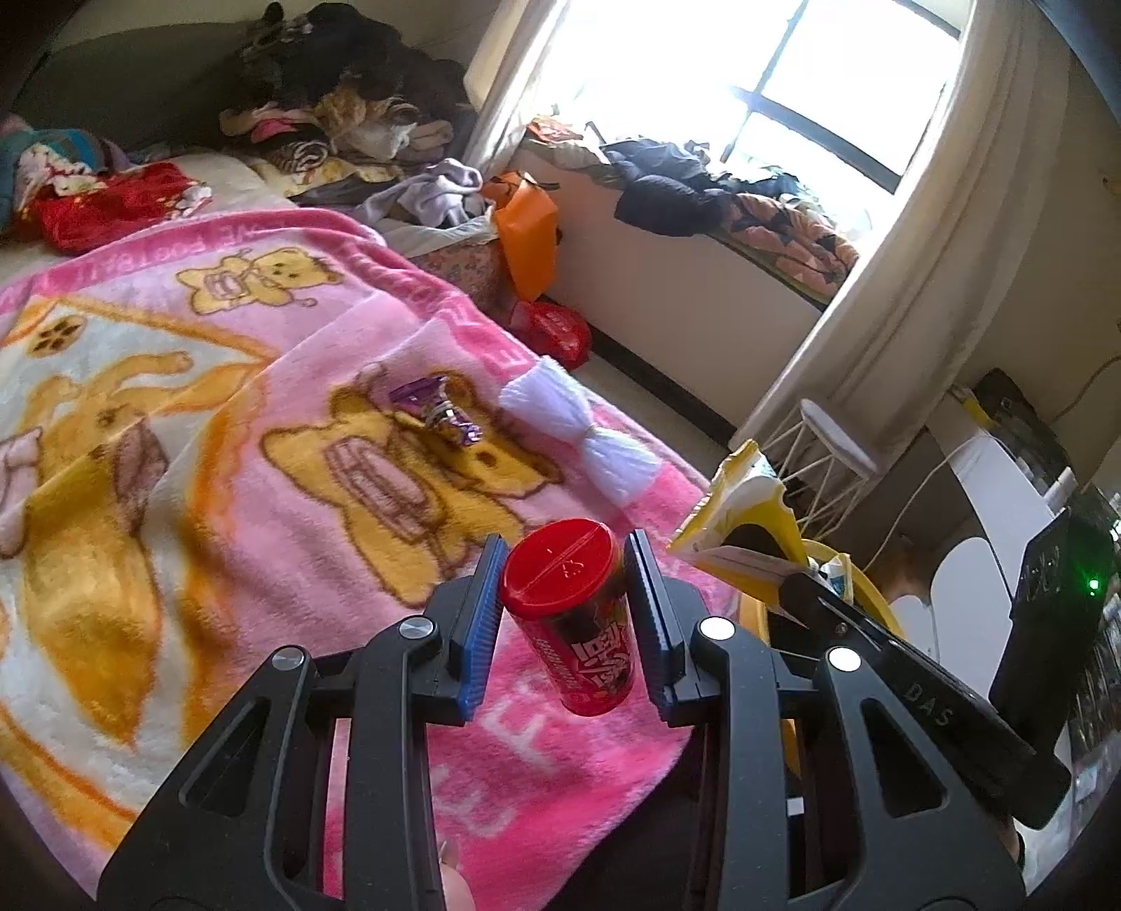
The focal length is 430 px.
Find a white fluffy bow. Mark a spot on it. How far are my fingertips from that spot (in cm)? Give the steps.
Where the fingertips would meet: at (559, 559), depth ≈ 13.1 cm
White fluffy bow: at (543, 396), depth ≈ 38.2 cm
Ahead = object depth - fingertip depth = 38.2 - 13.1 = 25.1 cm
Right of the fingertips ≈ -1.5 cm
Down from the fingertips ≈ -7.9 cm
Distance = sqrt(ahead^2 + right^2 + down^2) = sqrt(25.1^2 + (-1.5)^2 + (-7.9)^2) = 26.4 cm
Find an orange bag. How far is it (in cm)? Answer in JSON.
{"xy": [527, 213], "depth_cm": 133.4}
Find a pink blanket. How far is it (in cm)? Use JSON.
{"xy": [216, 488], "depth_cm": 20.1}
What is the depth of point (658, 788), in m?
0.215
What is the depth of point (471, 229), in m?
1.280
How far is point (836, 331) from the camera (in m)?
1.045
